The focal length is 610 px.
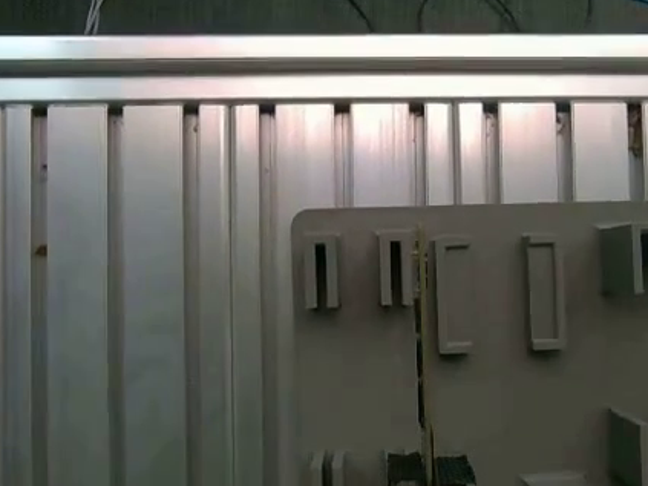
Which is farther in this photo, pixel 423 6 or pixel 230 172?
pixel 423 6

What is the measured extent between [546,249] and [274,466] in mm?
180

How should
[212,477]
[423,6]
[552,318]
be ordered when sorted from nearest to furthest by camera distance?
[552,318] < [212,477] < [423,6]

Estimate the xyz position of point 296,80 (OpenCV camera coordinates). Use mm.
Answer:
(-14, -87, 329)

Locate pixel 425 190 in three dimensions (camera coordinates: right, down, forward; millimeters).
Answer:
(55, -28, 324)

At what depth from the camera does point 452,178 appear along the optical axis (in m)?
0.322

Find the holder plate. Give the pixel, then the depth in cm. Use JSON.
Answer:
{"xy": [513, 396], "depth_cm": 30.6}

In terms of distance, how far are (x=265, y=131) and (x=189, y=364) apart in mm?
130

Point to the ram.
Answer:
(422, 364)

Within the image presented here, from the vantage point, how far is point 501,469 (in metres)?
0.305

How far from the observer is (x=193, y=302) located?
32.8 centimetres

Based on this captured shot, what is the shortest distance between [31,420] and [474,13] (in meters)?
1.100

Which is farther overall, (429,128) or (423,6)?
(423,6)

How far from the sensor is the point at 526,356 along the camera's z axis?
30.7 cm

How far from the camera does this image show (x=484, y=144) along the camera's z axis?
1.058ft

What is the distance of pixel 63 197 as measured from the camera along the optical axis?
334 mm

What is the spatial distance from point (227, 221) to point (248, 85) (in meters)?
0.074

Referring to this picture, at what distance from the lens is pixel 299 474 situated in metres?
0.314

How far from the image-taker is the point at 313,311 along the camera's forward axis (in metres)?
0.315
